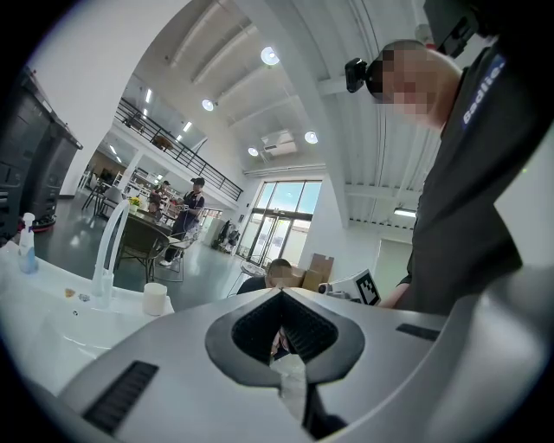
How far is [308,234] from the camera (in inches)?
173.28

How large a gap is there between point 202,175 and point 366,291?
249.65 inches

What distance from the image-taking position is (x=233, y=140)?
581.4 centimetres

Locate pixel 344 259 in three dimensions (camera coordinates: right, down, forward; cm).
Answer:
(196.8, 111.7, 355.1)

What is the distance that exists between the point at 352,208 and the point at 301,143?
3443 millimetres

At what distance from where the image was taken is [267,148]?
4.79 metres

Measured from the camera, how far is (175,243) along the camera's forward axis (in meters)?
1.41

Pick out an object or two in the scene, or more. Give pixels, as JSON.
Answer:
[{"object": "cup", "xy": [155, 298]}]

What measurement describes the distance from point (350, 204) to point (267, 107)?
4.31 metres

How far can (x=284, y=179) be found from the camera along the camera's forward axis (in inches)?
231.13

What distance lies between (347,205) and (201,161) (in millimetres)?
5881

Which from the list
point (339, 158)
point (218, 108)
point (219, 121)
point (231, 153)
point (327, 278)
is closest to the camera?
point (339, 158)

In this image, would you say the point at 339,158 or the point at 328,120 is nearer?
the point at 328,120

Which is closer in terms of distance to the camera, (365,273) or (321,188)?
(365,273)

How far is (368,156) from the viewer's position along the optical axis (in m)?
1.63

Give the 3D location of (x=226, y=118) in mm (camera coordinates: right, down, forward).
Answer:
(-2289, -4534, 4688)

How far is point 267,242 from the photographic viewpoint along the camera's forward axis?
5.29m

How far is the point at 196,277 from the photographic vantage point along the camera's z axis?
206.2cm
